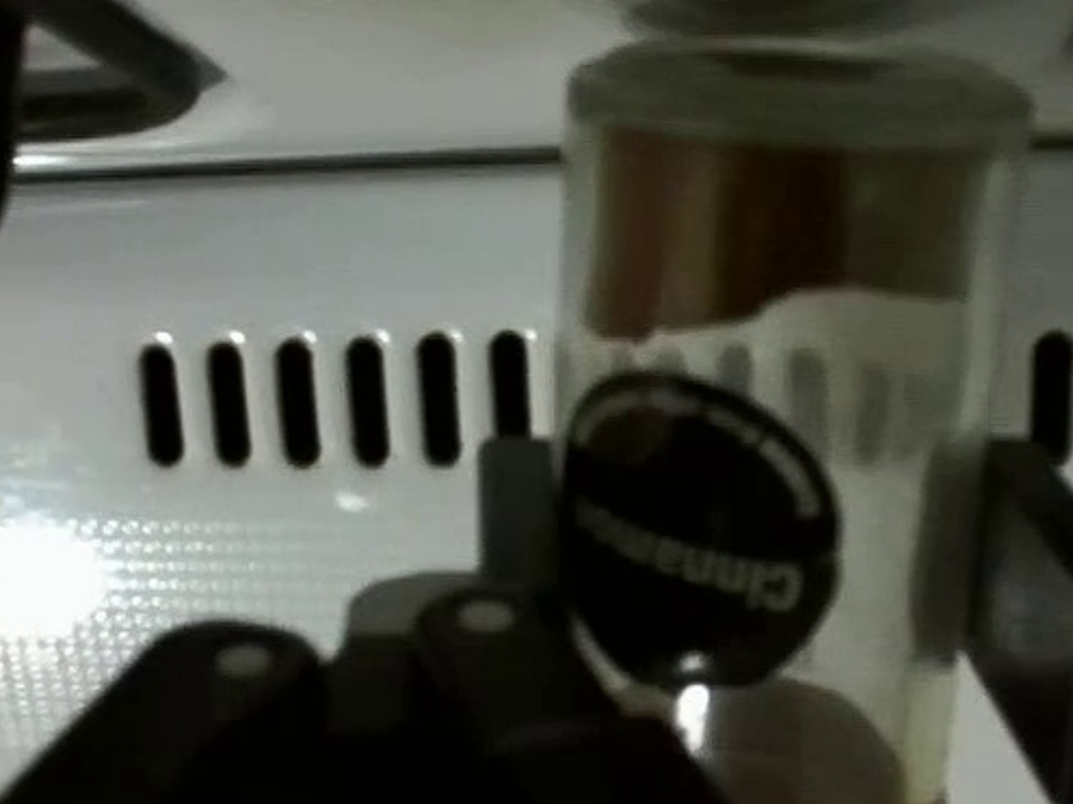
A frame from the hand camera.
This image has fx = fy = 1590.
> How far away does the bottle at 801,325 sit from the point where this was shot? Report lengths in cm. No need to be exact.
around 14 centimeters
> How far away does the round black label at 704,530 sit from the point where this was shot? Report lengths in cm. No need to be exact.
around 14 centimeters
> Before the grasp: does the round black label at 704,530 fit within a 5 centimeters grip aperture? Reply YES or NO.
YES
